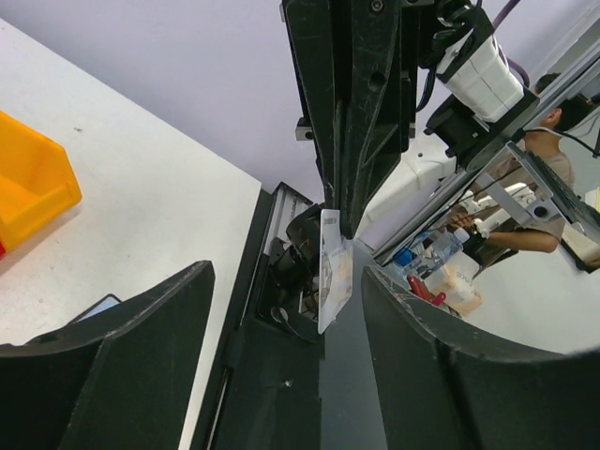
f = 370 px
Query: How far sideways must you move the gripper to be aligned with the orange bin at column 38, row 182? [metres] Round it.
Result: left: 0.31 m
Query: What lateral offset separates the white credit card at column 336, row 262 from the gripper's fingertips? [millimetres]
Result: right: 23 mm
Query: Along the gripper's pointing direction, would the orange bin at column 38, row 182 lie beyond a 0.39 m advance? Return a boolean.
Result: false
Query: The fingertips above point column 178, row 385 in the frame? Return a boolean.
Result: true
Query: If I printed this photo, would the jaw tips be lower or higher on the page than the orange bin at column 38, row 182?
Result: lower
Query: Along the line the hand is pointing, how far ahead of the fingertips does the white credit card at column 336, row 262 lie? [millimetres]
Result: 20 mm
